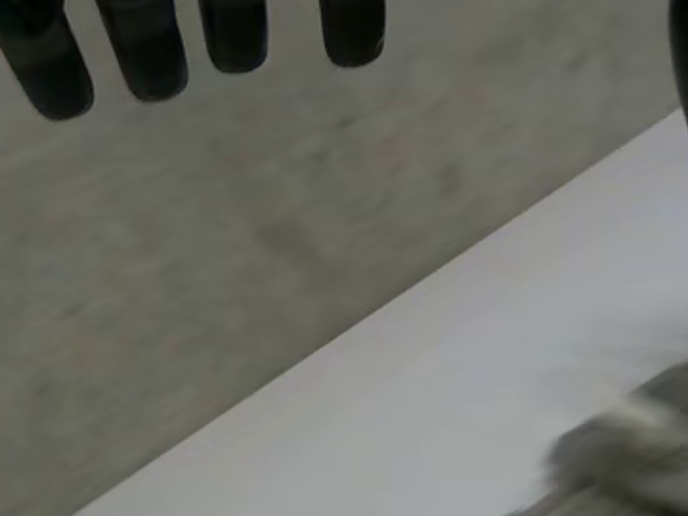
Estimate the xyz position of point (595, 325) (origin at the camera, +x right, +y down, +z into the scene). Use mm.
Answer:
(160, 43, 468)

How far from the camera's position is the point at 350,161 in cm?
71.4

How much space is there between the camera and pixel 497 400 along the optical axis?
44.8 cm

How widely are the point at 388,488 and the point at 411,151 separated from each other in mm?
392

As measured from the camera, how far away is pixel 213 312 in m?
0.672

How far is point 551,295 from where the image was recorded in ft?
1.764

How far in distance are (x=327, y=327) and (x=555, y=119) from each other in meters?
0.332

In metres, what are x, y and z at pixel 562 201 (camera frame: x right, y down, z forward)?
(0.213, -0.054, 0.726)

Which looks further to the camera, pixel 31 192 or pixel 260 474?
pixel 31 192

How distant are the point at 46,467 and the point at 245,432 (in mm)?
176

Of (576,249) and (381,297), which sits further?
(381,297)

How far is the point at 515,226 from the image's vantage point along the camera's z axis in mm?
735

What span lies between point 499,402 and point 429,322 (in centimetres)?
17.3

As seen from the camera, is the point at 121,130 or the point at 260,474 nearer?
the point at 260,474

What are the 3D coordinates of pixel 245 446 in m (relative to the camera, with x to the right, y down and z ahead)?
(-0.075, 0.145, 0.573)

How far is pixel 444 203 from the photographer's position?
2.466 ft

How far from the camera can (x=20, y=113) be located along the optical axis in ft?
2.006

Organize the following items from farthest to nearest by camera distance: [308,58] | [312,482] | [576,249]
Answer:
[308,58] > [576,249] > [312,482]

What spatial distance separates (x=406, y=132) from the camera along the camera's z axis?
0.734 m

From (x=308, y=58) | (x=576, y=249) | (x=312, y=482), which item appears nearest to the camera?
(x=312, y=482)

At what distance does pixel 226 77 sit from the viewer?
669 millimetres

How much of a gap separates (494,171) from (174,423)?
39.9 centimetres

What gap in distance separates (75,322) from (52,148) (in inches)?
5.61
